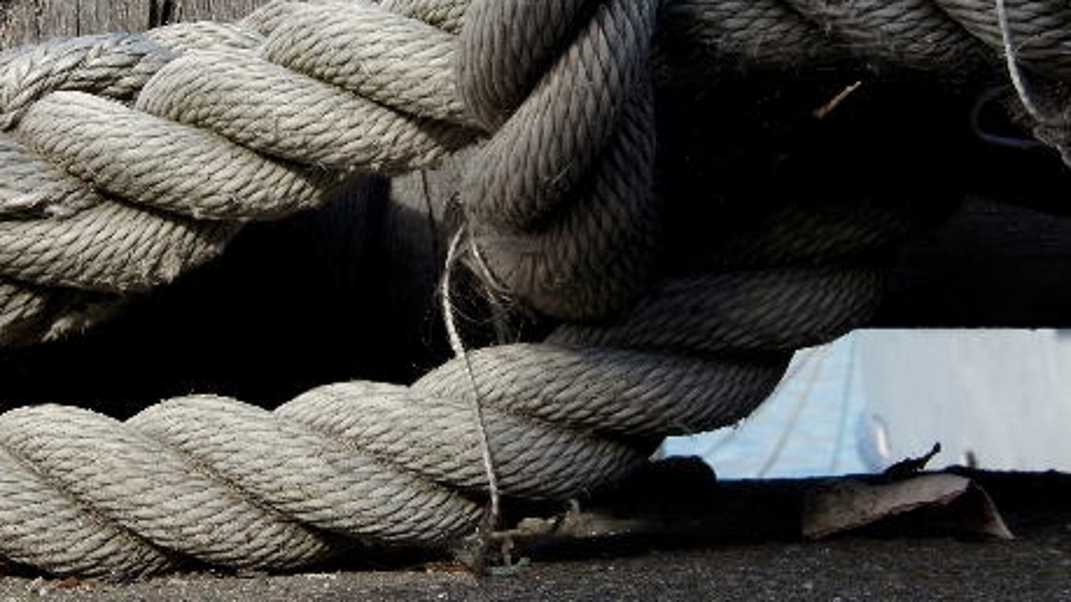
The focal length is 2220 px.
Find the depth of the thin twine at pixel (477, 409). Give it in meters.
About 0.73 m
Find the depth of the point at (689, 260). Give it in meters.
About 0.77 m
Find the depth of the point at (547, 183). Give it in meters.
About 0.69 m
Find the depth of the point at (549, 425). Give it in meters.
About 0.74 m
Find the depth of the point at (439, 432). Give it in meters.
About 0.73 m
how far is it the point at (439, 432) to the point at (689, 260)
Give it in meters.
About 0.11 m
